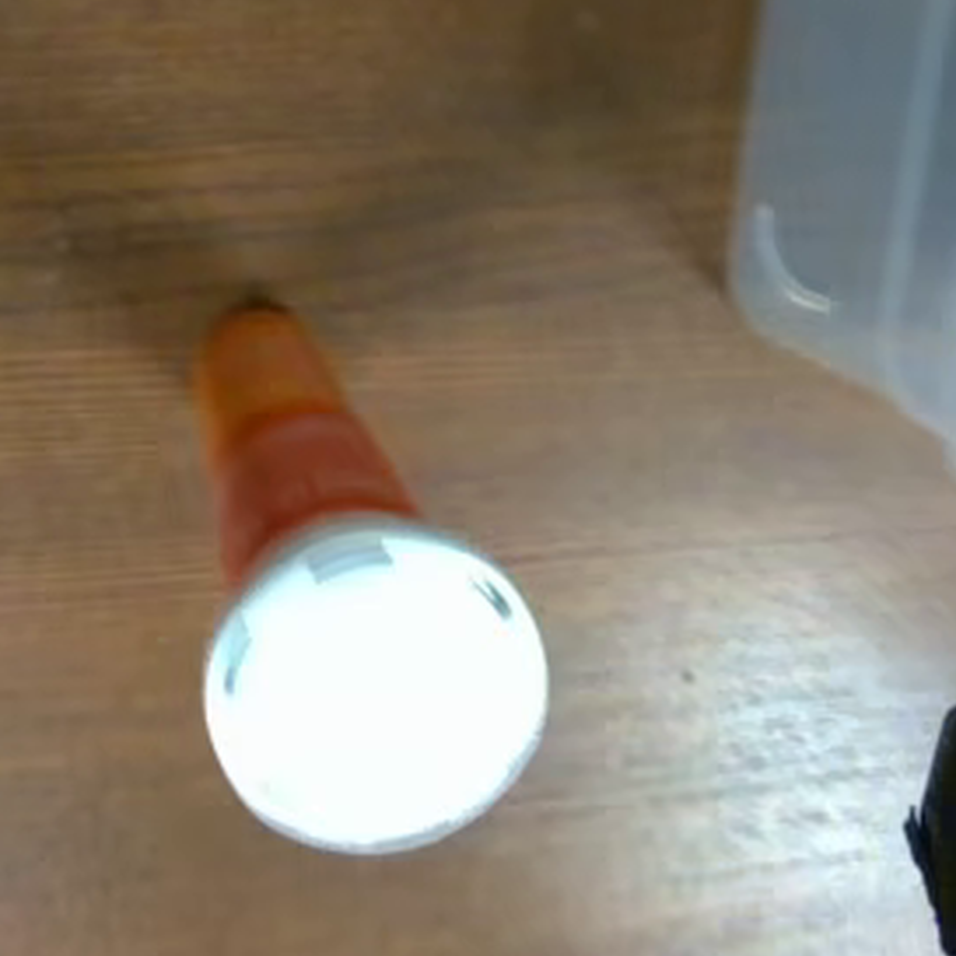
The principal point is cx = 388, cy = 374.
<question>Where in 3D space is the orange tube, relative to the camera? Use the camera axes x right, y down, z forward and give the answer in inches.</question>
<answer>-0.4, 0.4, 5.6</answer>
